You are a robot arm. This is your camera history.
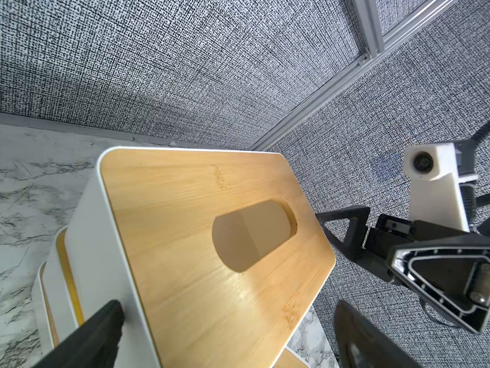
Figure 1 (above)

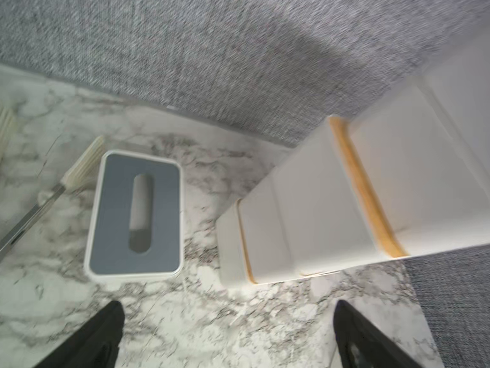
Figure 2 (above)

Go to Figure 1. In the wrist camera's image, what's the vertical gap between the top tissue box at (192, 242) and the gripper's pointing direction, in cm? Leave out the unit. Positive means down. -1.6
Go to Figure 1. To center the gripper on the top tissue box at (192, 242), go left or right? left
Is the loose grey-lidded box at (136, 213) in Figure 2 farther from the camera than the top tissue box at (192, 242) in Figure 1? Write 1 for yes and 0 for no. 1
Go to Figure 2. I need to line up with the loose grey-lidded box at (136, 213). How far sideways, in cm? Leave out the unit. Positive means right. -13.0
